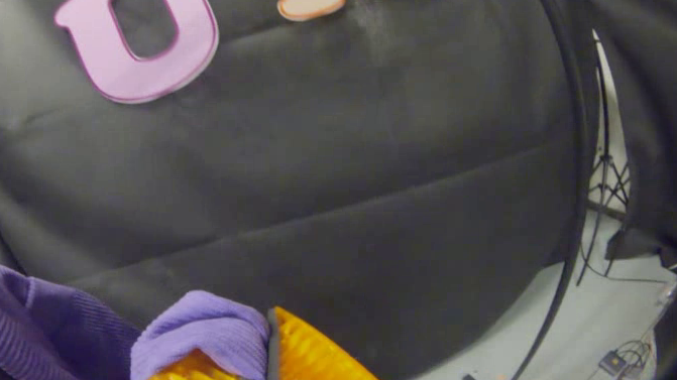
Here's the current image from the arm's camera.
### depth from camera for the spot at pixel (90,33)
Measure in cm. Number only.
37.0

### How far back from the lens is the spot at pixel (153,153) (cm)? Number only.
45.6

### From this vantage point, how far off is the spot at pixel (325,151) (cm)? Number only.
50.4

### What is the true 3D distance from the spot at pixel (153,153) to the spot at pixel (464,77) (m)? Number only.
0.555

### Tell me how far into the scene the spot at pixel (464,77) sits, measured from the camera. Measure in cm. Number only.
51.4

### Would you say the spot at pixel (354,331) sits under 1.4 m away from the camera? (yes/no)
yes

